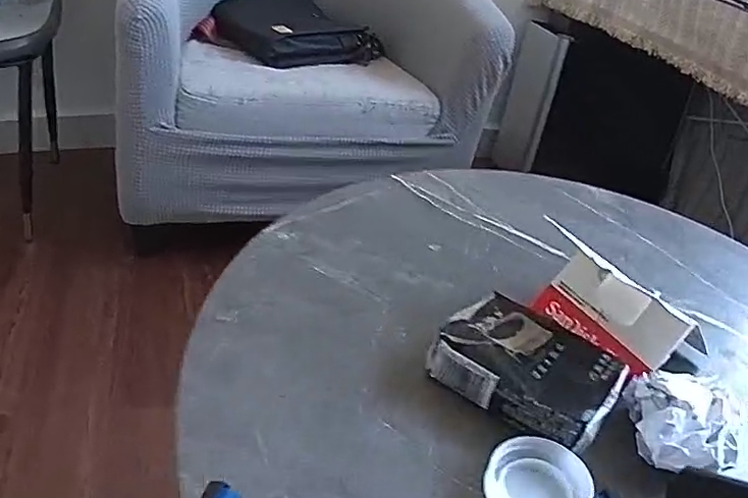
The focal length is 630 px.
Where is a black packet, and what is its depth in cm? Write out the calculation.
Pixel: (528, 363)
Edges: (444, 325), (606, 416)
Apparent size = √((606 - 444)² + (416 - 325)²) = 186 px
Physical size ≈ 7.7 cm
Distance = focal length · physical size / apparent size = 630 · 7.7 / 186 = 26.1 cm
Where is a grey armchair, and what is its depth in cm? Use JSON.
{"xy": [304, 67], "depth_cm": 114.9}
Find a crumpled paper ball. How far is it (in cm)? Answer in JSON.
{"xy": [686, 420], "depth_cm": 23.4}
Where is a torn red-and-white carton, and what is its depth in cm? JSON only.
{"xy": [604, 307], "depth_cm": 30.3}
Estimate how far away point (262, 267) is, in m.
0.31
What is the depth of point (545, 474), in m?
0.24
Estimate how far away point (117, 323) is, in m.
1.01
